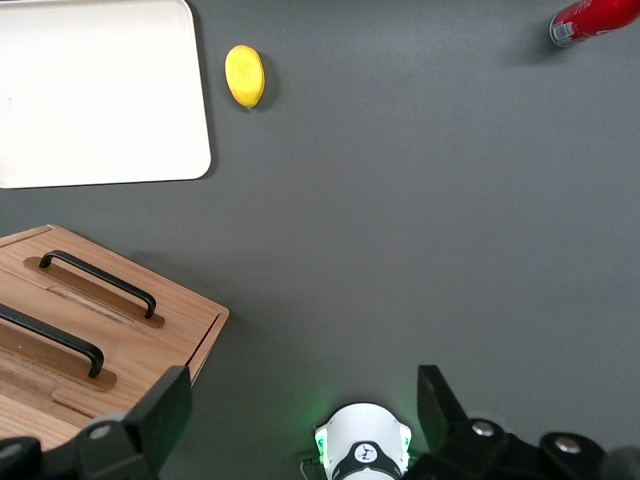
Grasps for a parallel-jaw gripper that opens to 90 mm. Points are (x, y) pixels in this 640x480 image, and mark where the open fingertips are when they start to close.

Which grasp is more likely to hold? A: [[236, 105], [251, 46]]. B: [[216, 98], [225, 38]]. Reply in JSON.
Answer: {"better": "A", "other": "slips"}

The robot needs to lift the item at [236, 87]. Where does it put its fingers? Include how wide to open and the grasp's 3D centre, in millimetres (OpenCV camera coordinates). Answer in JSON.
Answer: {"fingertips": [[223, 79], [271, 79]], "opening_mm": 74, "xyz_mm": [-118, -246, 586]}

